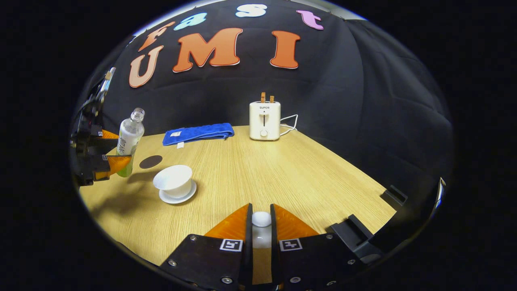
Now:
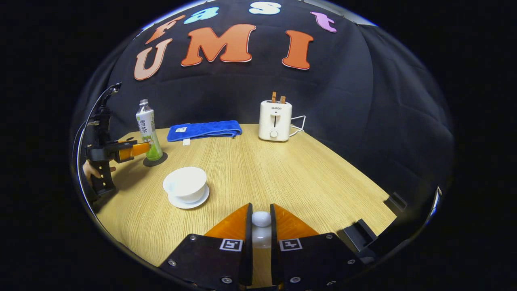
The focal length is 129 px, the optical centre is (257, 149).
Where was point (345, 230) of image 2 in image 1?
[333, 227]
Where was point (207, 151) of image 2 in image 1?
[199, 153]
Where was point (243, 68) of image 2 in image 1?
[232, 71]
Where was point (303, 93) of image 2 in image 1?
[293, 93]
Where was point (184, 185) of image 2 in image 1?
[173, 182]
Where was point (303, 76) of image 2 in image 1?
[292, 75]
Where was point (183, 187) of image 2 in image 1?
[169, 183]
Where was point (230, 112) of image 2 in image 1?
[223, 116]
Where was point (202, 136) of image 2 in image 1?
[195, 139]
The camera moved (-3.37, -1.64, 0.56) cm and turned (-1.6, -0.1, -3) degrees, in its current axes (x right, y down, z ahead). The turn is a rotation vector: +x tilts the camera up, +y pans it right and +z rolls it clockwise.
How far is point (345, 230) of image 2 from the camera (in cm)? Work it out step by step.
Match in image 1: (333, 227)
Lens distortion: too large to triangulate
Depth by eye ≈ 12.3 cm
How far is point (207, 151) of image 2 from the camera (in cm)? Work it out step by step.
Match in image 1: (199, 153)
Lens distortion: small
Without the rotation = (199, 153) rotated by (1.6, 0.1, 3) degrees = (199, 146)
Disparity in x = 199 - 207 = -8 px, too small to triangulate
Depth by eye ≈ 41.9 cm
